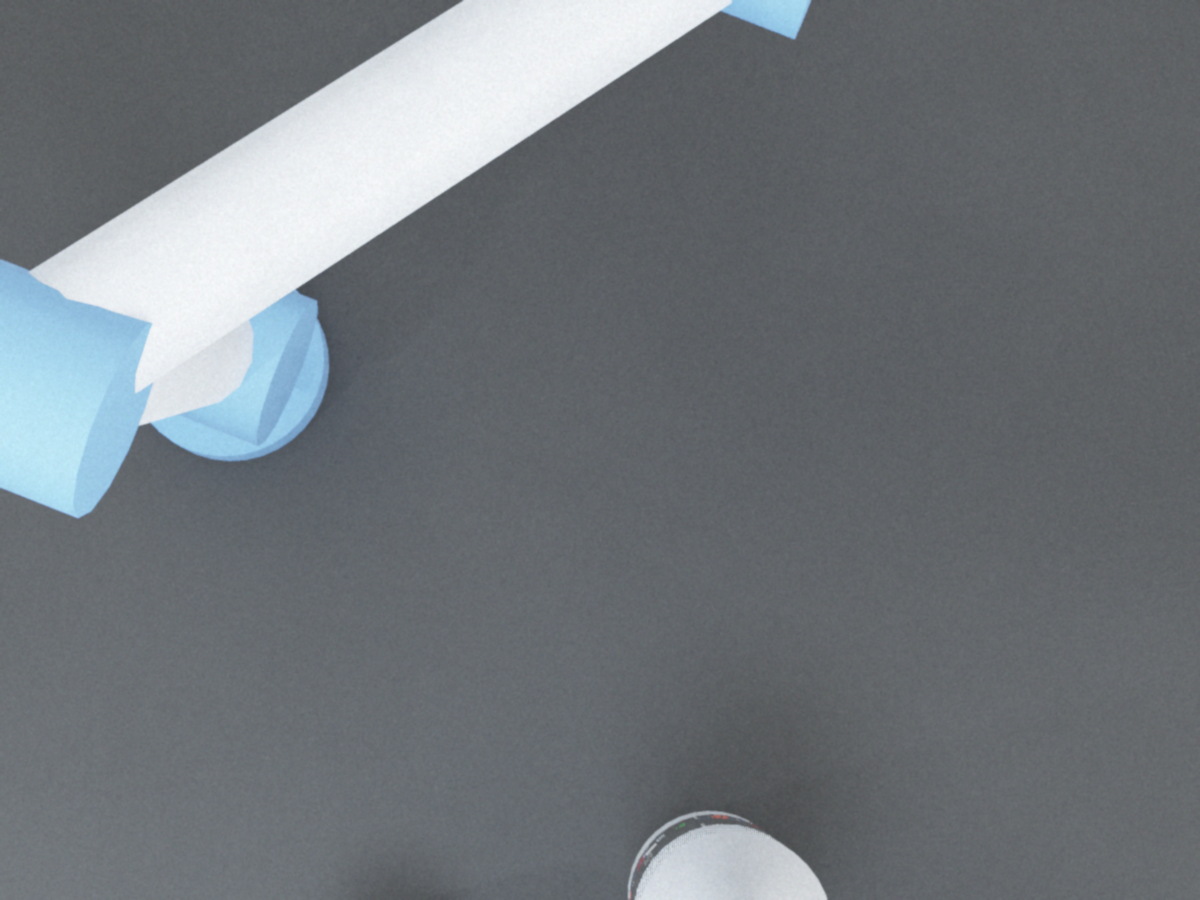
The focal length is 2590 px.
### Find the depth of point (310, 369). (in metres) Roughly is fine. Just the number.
1.4

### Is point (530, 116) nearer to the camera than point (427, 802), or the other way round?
point (530, 116)

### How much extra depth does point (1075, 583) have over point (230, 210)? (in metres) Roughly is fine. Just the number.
0.4

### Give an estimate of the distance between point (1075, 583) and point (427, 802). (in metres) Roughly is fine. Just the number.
0.4

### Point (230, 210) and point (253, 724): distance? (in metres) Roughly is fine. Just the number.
0.5

